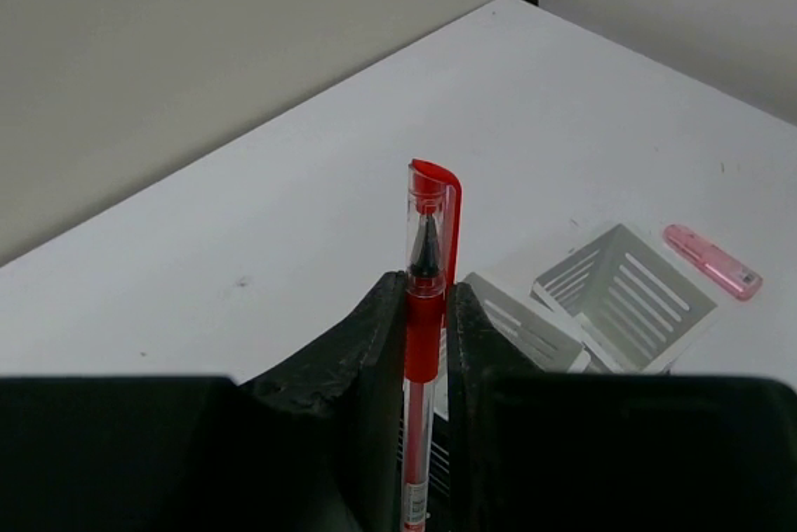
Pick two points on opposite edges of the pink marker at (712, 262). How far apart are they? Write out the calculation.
Actual size ~ 8.5 cm
Opposite edges: (664, 230), (755, 291)
Apparent size = sqrt((755 - 664)**2 + (291 - 230)**2) = 110 px
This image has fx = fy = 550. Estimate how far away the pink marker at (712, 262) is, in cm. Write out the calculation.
Depth = focal length * actual size / apparent size = 550 * 8.5 / 110 = 42.5 cm
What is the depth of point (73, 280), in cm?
41.3
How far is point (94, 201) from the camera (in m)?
0.453
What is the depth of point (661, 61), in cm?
71.0
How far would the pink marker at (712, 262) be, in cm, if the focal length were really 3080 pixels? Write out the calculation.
Depth = focal length * actual size / apparent size = 3080 * 8.5 / 110 = 238.0 cm
